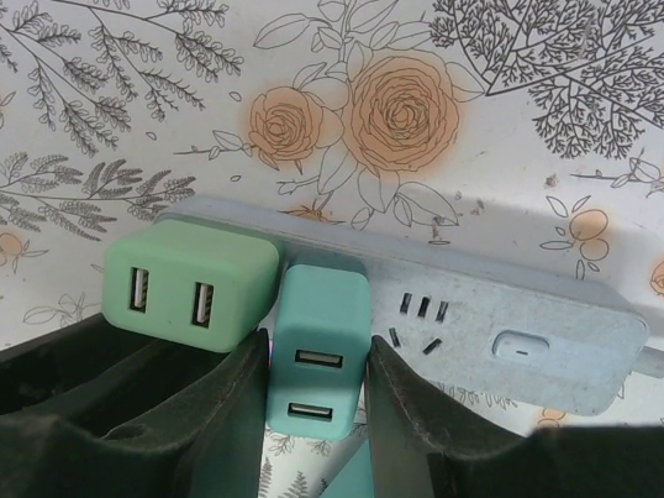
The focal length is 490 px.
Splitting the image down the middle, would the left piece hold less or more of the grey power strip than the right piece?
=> Less.
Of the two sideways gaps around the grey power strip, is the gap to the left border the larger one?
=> Yes.
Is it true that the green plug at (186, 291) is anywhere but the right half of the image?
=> Yes.
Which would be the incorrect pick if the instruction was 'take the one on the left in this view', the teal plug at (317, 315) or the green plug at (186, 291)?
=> The teal plug.
